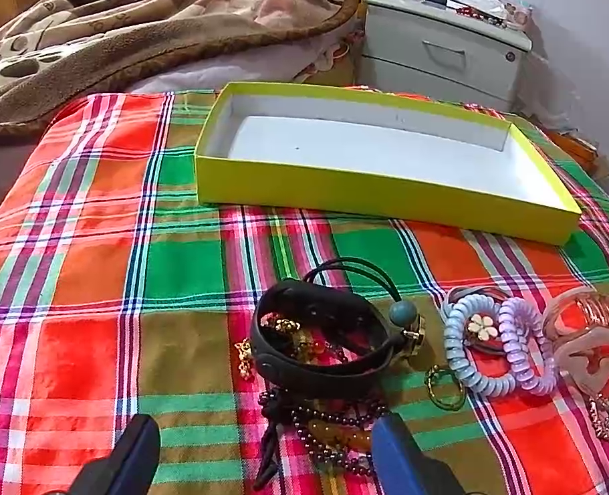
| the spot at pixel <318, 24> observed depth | 75.9 centimeters |
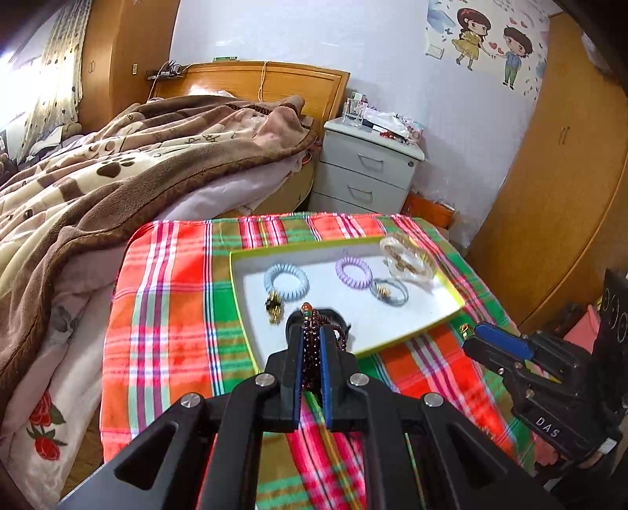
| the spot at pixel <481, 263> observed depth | 112.4 centimeters |
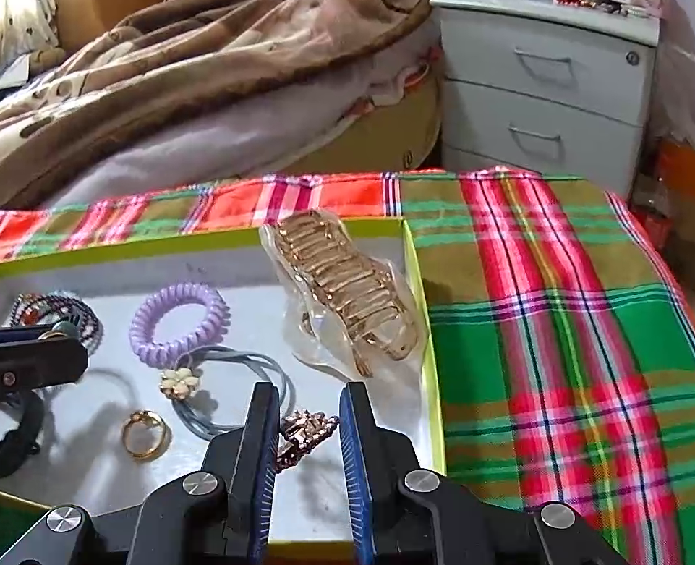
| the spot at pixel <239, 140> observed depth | 54.2 centimeters |
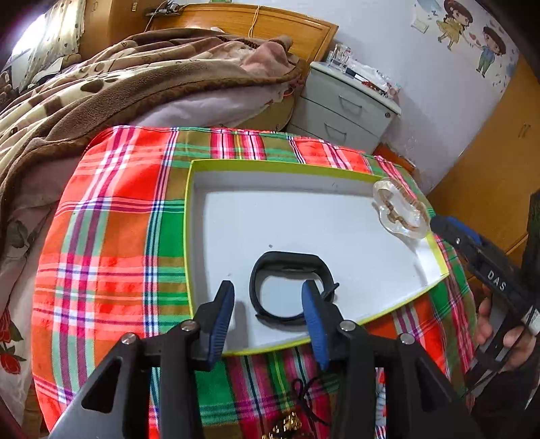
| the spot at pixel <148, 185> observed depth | 16.8 centimeters |
